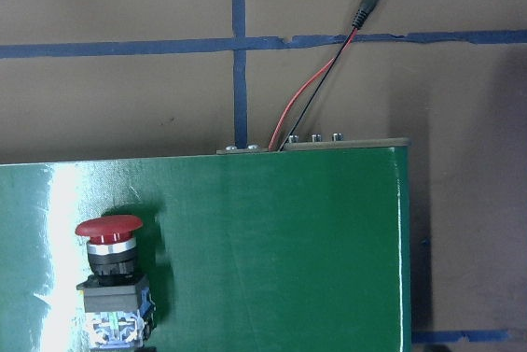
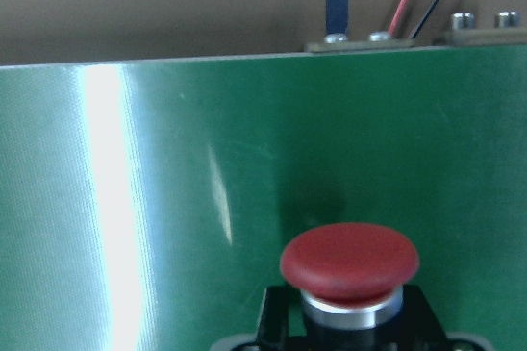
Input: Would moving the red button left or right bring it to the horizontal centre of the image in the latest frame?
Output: left
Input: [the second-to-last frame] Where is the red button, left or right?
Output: left
